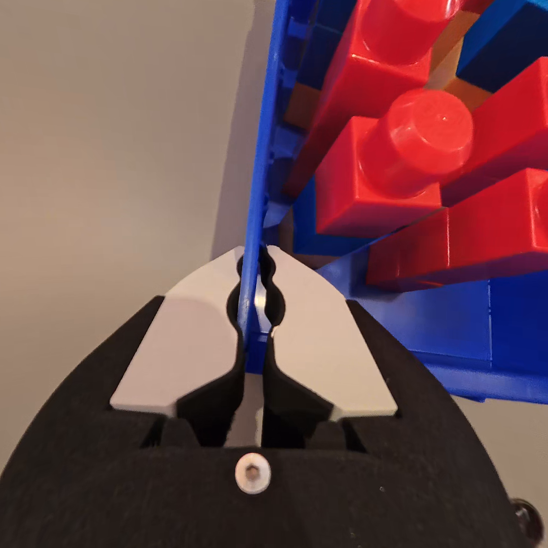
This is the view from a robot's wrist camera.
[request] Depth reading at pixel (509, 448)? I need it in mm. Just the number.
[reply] 222
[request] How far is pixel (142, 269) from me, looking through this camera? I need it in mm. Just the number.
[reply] 190
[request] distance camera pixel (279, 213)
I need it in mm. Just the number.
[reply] 209
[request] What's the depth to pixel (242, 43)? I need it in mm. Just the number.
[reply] 233
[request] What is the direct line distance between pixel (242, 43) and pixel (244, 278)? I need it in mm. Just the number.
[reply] 228
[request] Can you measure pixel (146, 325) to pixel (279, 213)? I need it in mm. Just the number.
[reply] 147
